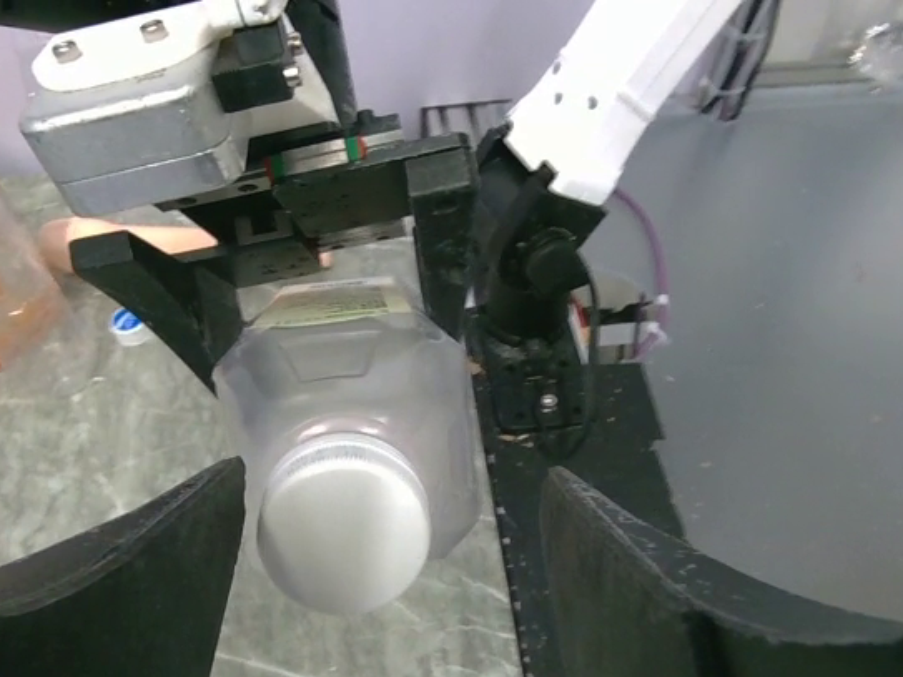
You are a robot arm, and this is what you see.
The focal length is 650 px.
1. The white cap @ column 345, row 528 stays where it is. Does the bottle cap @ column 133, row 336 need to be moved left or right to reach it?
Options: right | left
right
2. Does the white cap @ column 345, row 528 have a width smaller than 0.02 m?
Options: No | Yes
No
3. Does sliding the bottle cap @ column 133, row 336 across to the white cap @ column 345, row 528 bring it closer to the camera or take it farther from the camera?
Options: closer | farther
closer
